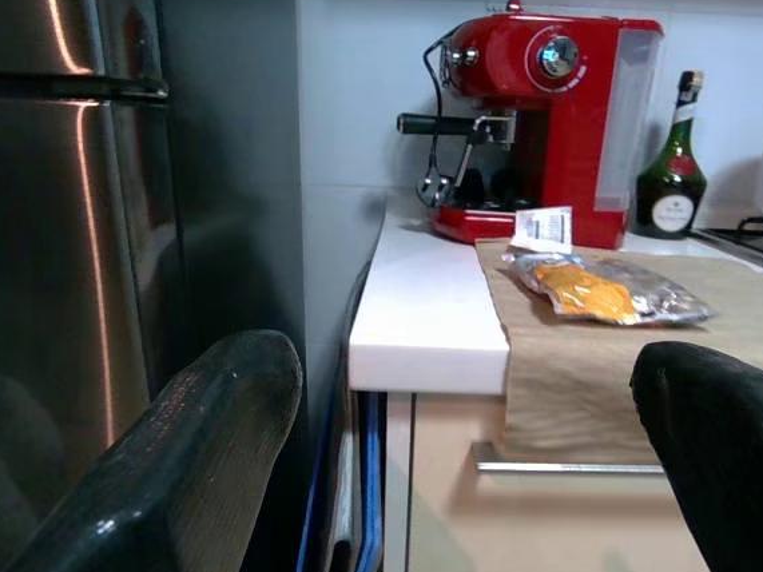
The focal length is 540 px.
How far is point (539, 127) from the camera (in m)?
0.68
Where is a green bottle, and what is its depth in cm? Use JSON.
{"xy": [670, 186], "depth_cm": 77.6}
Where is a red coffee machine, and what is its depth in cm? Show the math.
Position in the image: (557, 83)
Opposite edges: (505, 235), (539, 14)
Size in the image = √((539 - 505)² + (235 - 14)²) = 224 px
True size ≈ 25.0 cm
Depth = focal length · true size / size in the image = 540 · 25.0 / 224 = 60.3 cm
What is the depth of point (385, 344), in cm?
37.0
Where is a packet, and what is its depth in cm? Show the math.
Position in the image: (611, 290)
Opposite edges: (520, 279), (704, 302)
Size in the image = √((704 - 520)² + (302 - 279)²) = 185 px
True size ≈ 15.0 cm
Depth = focal length · true size / size in the image = 540 · 15.0 / 185 = 43.8 cm
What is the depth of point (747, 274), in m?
0.62
